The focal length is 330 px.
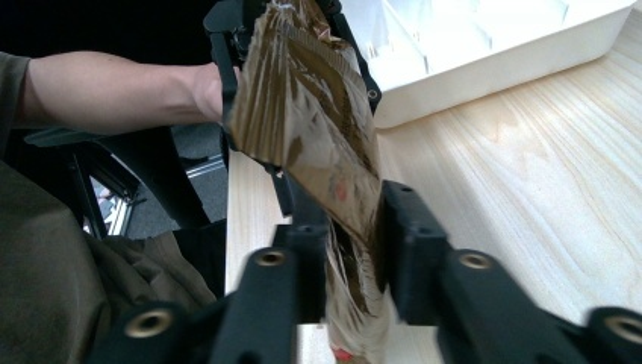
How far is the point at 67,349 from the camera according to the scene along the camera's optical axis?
271mm

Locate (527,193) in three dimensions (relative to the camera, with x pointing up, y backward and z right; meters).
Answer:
(-0.008, -0.227, 0.144)

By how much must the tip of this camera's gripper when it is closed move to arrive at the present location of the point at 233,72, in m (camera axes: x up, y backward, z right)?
(0.063, -0.057, -0.054)

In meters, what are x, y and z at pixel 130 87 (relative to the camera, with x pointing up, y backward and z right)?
(0.082, -0.282, -0.164)

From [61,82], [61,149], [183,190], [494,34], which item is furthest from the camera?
[61,149]

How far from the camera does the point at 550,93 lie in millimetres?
274

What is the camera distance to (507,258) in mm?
205

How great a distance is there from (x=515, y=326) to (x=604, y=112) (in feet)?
0.91

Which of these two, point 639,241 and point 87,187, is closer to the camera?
point 639,241

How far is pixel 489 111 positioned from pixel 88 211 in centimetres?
135.1

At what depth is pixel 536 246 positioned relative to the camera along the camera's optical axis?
0.670 ft

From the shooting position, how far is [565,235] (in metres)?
0.20

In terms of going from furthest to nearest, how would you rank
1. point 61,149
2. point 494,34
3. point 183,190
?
point 61,149
point 183,190
point 494,34

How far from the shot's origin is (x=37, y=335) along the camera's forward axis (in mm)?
266

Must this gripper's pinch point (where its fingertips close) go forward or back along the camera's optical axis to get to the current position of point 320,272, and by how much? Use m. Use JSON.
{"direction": "back", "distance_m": 0.035}

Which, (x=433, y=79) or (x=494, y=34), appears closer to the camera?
(x=433, y=79)

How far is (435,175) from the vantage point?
259 millimetres

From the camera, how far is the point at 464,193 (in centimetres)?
24.2

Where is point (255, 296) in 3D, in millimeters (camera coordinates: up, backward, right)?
(-21, -61, -12)

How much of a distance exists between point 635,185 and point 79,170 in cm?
144.3

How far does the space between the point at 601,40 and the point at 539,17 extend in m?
0.08

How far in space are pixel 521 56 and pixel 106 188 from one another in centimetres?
149.6

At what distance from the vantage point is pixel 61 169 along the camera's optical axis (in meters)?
1.16

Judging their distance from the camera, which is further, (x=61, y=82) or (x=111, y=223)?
(x=111, y=223)

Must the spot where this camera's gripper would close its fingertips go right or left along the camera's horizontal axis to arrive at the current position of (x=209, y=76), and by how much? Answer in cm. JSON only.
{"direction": "left", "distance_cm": 8.8}

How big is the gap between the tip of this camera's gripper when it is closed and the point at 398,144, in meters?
0.19

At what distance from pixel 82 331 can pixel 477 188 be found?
33.6 centimetres
